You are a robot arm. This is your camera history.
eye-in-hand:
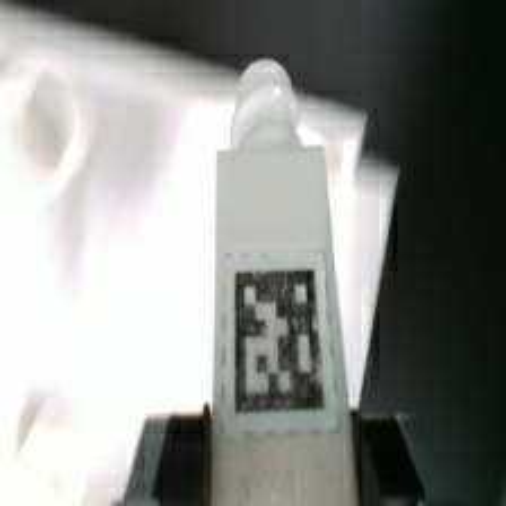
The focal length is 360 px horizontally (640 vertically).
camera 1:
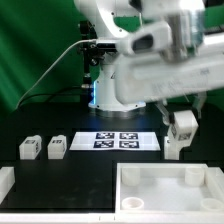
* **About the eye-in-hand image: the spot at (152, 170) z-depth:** 18.7 centimetres
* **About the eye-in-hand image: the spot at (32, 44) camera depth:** 16.8 centimetres
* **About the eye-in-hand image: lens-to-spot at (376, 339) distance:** 22.6 centimetres
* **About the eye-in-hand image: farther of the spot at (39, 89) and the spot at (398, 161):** the spot at (398, 161)
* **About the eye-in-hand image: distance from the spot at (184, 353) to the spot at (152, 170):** 6.3 centimetres
